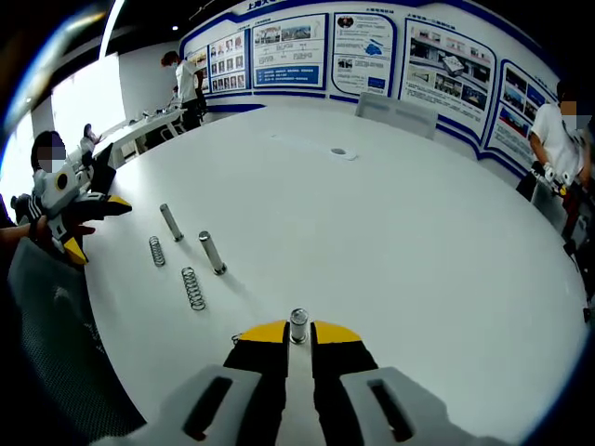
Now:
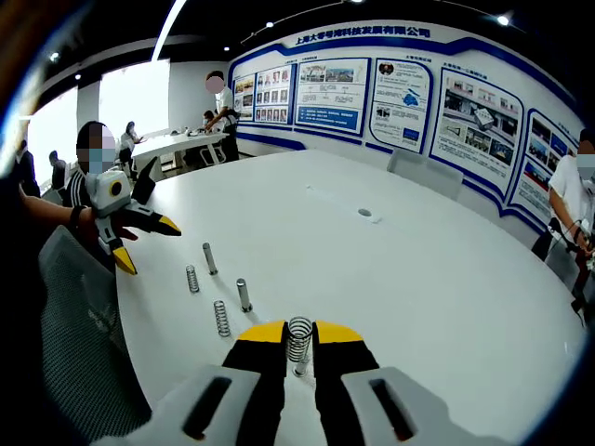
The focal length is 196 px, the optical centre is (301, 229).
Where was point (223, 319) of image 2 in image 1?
[194, 288]
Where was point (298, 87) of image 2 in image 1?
[254, 51]
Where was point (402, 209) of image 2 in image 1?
[377, 147]
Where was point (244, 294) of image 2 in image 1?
[212, 250]
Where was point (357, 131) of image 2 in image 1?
[319, 85]
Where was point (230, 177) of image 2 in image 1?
[190, 144]
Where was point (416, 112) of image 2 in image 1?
[380, 61]
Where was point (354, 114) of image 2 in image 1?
[315, 69]
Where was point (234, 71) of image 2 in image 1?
[185, 47]
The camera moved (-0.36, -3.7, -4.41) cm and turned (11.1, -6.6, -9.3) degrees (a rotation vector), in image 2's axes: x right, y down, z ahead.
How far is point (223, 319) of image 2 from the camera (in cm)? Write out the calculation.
Same point in image 1: (194, 288)
Lens distortion: too large to triangulate
Depth by eye ~ 23.1 cm
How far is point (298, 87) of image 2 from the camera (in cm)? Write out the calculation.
Same point in image 1: (254, 51)
Lens distortion: too large to triangulate
Depth by eye ~ 240.1 cm
